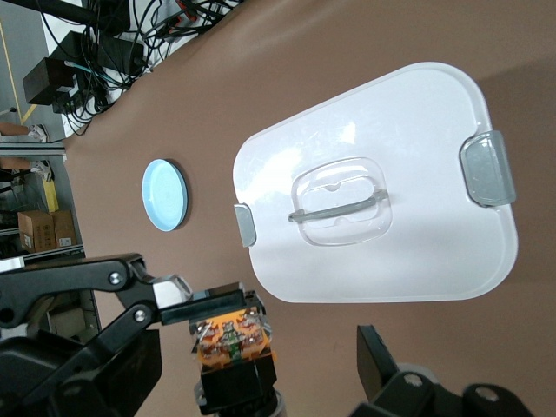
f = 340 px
how much distance between gripper fingers and the switch at (233, 335)
Use a full sentence. Measured from the fingertips, the switch at (233, 335) is 1.2 cm away.
